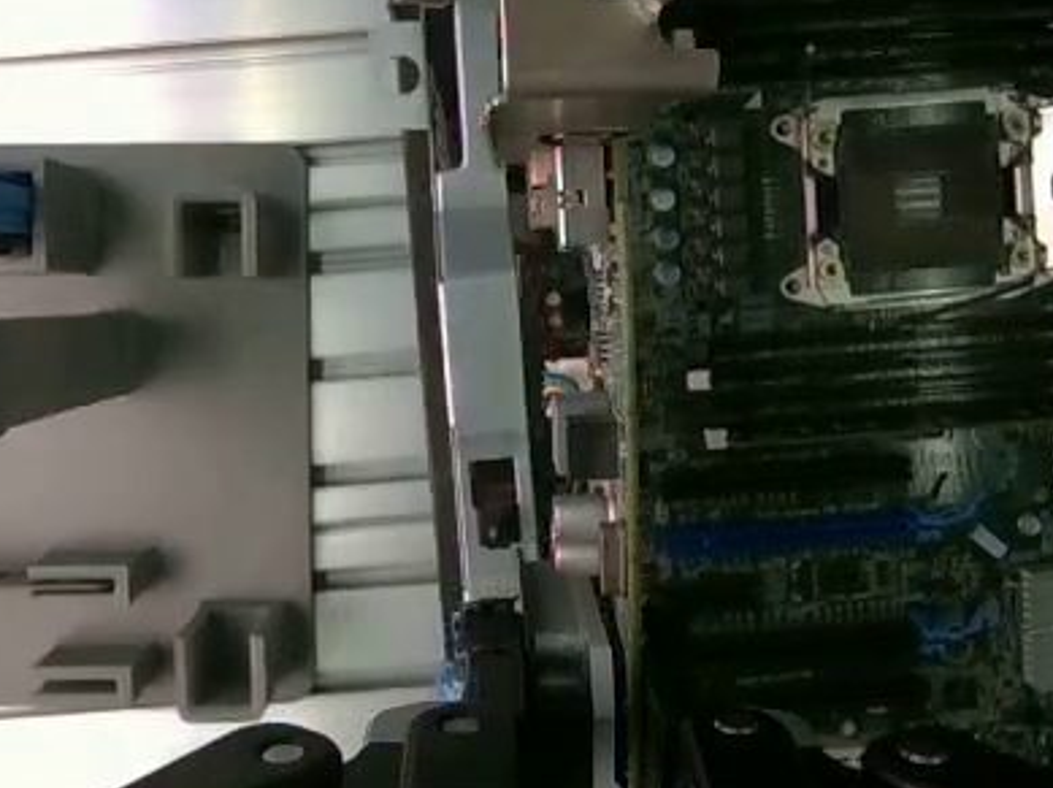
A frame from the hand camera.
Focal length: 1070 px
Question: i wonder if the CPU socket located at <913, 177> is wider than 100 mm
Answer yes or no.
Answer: No.

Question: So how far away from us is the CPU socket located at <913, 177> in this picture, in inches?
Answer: About 14.8 in.

